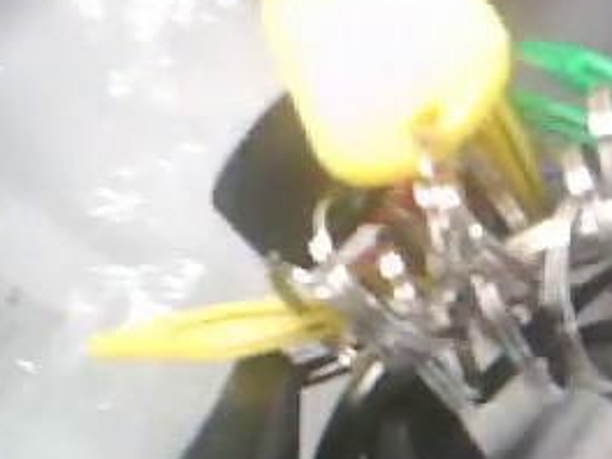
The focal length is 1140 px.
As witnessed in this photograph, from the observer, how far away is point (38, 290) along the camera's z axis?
29.4cm

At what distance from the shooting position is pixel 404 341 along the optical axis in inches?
4.27

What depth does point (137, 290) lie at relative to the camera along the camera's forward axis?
29.0cm

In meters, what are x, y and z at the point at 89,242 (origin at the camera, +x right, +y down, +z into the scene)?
(-0.055, 0.003, 0.294)

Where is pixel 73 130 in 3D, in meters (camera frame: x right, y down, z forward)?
(-0.061, -0.026, 0.300)

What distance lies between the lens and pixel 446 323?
0.352ft

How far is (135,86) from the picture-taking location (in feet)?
0.987

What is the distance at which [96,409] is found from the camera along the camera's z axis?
29.0 centimetres

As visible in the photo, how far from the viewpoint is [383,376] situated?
0.108m

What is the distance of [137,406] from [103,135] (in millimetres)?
70

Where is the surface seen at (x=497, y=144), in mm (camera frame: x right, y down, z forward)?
(18, -8, 105)

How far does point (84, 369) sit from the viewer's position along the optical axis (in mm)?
291

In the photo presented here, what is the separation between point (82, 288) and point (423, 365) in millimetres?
196

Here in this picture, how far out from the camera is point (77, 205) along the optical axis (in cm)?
29.7
